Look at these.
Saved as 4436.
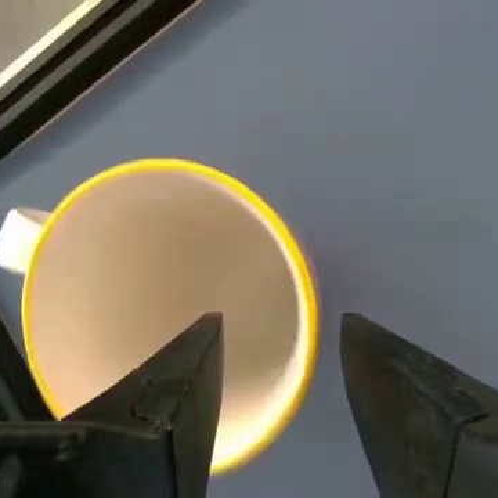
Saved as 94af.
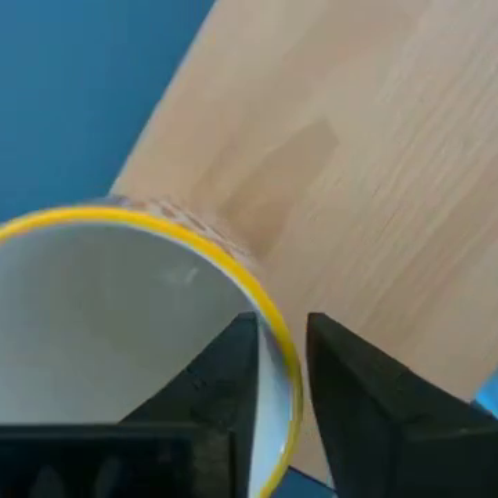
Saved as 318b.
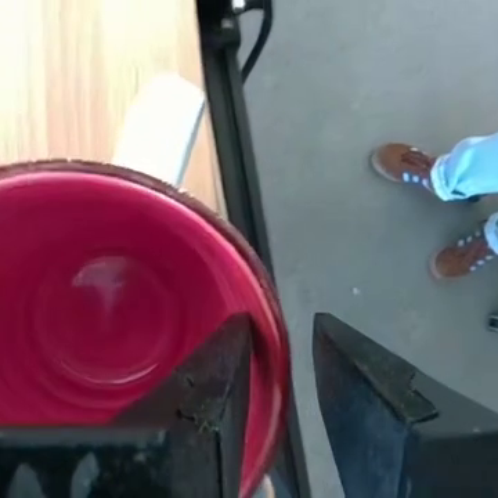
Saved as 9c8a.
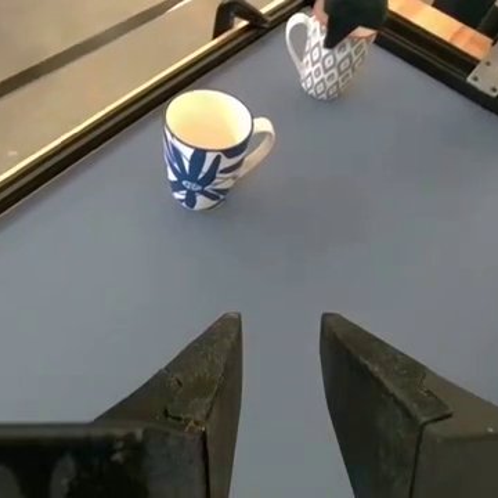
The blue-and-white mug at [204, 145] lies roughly 35.0cm from the fingertips.
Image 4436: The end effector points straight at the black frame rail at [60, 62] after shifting 10.6cm to the left and 6.9cm up.
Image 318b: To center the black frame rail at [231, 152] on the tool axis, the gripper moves 1.6cm to the left and 2.5cm up.
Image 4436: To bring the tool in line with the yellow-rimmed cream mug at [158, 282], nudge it left.
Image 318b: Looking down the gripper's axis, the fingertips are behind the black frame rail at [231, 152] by 13.5cm.
